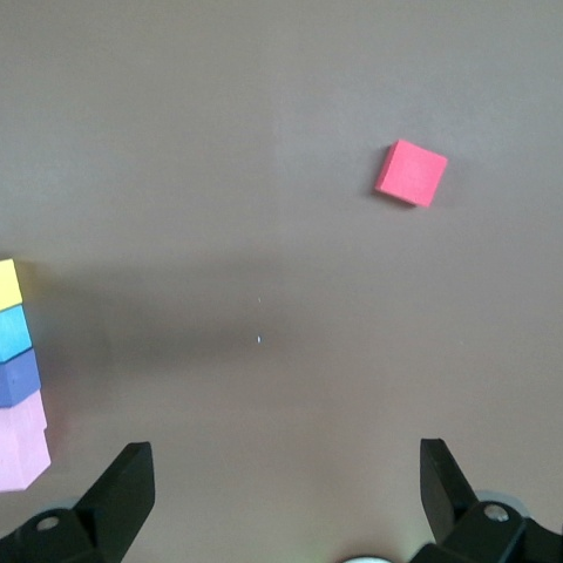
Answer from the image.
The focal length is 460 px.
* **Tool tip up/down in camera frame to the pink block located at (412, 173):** up
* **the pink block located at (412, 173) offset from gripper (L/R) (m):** right: 0.12
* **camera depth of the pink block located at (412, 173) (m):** 0.52
